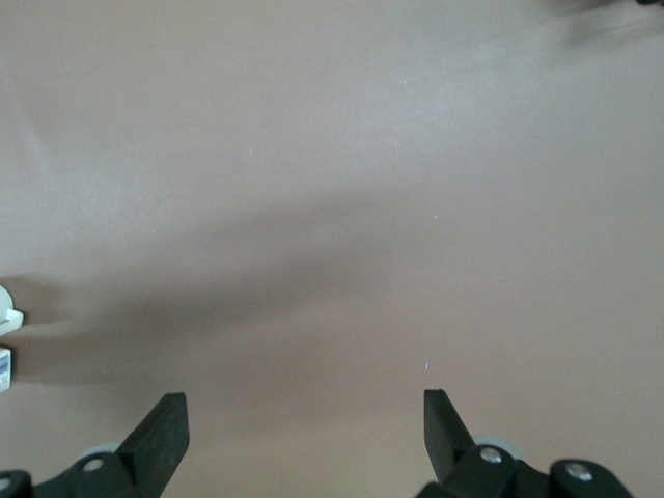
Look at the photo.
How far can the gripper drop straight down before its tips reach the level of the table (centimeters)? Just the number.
40.7
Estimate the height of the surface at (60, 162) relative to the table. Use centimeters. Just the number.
0.0
